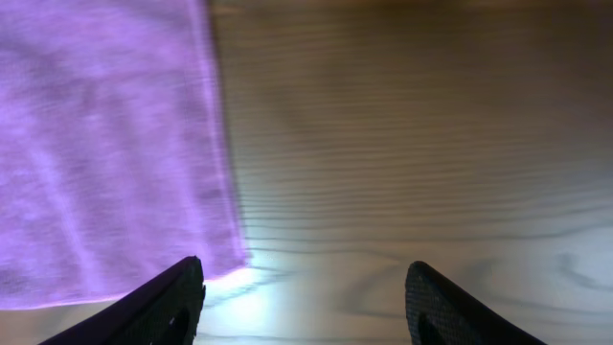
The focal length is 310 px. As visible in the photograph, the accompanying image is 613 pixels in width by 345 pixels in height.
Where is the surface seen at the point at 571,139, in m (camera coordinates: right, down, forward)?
(0.192, -0.023, 0.221)

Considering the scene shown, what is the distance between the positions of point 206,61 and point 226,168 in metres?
0.07

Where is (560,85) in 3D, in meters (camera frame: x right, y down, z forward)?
(0.176, -0.059, 0.211)

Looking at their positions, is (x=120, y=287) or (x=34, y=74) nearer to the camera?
(x=34, y=74)

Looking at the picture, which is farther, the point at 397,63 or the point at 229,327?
the point at 229,327

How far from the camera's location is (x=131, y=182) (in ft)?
0.69

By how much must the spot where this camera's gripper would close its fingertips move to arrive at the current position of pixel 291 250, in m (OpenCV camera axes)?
(-0.009, 0.024, 0.135)

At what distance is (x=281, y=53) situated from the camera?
0.20 m

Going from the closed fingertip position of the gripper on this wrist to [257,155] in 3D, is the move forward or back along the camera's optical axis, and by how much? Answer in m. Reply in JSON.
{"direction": "forward", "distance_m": 0.117}

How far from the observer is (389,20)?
19.6 centimetres

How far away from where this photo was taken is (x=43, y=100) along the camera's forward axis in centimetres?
19.6

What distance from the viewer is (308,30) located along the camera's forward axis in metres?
0.20

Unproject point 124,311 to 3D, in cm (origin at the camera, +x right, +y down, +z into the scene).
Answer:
(-3.6, 2.8, 6.2)

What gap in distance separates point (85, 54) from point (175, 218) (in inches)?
4.65

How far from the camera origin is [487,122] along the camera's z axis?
21.4 cm

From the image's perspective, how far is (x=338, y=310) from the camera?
24.4cm

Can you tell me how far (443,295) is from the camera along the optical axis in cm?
7.2

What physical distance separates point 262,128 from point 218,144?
3.1 cm

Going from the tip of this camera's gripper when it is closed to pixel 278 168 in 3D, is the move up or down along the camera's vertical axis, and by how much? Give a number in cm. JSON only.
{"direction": "up", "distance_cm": 3.7}

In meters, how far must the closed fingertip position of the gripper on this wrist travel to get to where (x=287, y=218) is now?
0.13

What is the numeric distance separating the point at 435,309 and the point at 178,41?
19.7 cm

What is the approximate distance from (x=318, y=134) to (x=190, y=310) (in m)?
0.15

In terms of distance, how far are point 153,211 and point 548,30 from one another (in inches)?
11.49

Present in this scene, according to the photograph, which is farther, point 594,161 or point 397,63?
point 594,161

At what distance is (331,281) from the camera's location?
237mm
